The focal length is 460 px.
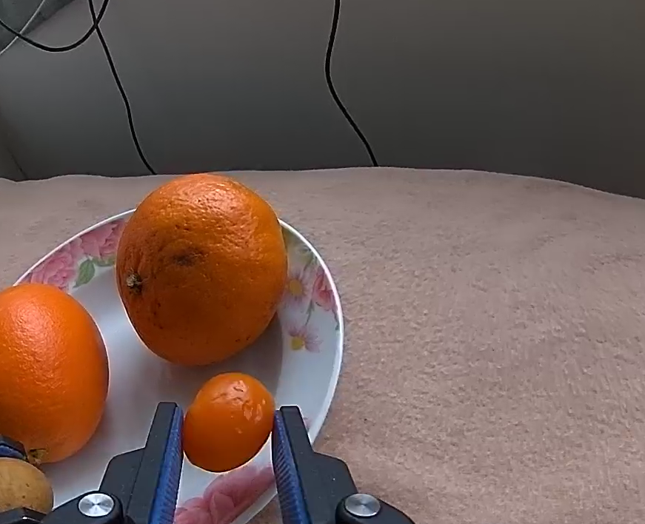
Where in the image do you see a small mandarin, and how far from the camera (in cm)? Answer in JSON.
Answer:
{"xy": [229, 421], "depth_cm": 10.7}

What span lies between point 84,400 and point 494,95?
361 mm

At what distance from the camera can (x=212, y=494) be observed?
0.127 meters

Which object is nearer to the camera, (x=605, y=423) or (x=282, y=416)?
(x=282, y=416)

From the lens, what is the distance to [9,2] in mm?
348

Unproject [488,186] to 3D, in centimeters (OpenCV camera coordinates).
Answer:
(9.6, -4.3, 24.7)

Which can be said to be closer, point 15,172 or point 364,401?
point 364,401

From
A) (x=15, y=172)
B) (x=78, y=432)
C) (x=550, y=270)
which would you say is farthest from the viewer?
(x=15, y=172)

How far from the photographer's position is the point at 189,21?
349mm

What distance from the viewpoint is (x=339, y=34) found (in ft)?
1.107

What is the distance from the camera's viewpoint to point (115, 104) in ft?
1.404

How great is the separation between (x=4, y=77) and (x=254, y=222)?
50.3 centimetres

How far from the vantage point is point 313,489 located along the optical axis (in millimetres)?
82

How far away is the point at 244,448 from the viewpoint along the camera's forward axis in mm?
107

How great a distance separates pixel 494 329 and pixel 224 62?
319 mm

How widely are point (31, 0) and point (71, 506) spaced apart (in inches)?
19.43

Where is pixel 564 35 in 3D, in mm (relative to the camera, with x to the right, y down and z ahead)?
(201, -179, 291)

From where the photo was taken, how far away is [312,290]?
17.4cm
